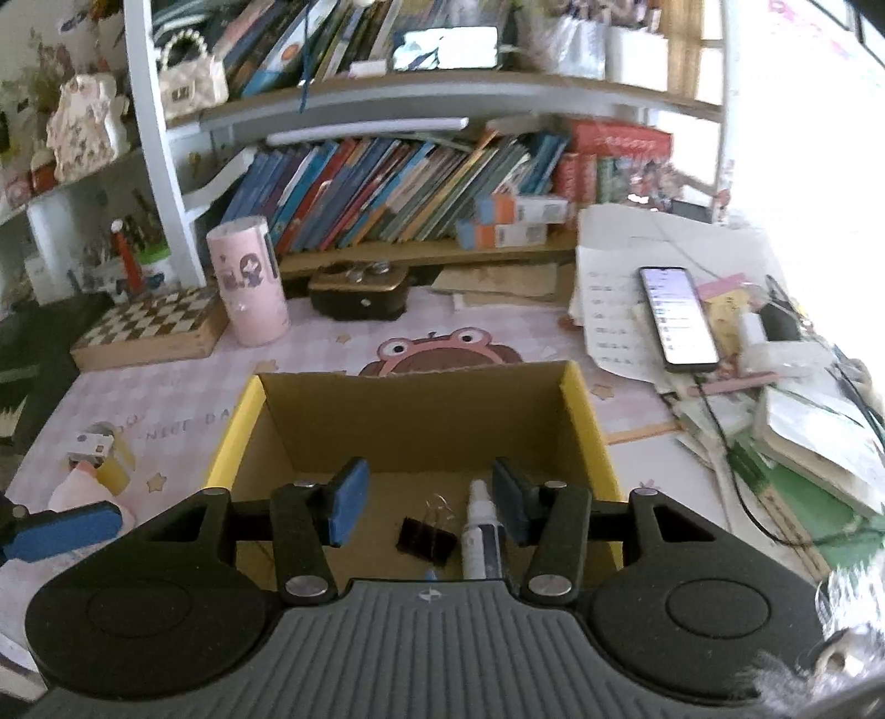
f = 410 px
- Sorting objects by depth in ascending order, with depth measured from the camera, which comes first, the phone at (678,318) or the black binder clip at (423,540)?
- the black binder clip
- Scanning sideways across the image, starting from which edge, right or left, would the phone at (678,318) turn up later?
- left
- Drag the chessboard box at (150,329) horizontally toward the nearest side edge of the frame. Which of its sides is at the back, left or right?
- right
- Suppose the frame gets spun around a half turn. Would the black binder clip at (423,540) then be to the left or right of the phone at (678,318)?
- right
- Filling the blank in 'the black binder clip at (423,540) is to the ___ of the yellow tape roll at (105,454)', which word makes it false, left or right?
- left
- In image terms, which way, left or right, should the gripper shift to go from the yellow tape roll at (105,454) over to the white bottle at (479,531)?
- right
